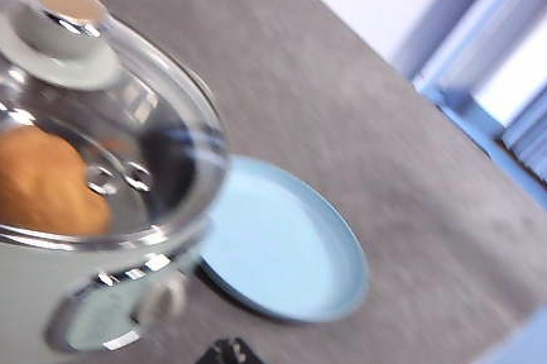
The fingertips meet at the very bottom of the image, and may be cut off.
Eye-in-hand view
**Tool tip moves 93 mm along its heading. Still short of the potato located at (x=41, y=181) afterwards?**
Yes.

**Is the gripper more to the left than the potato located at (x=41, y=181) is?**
No.

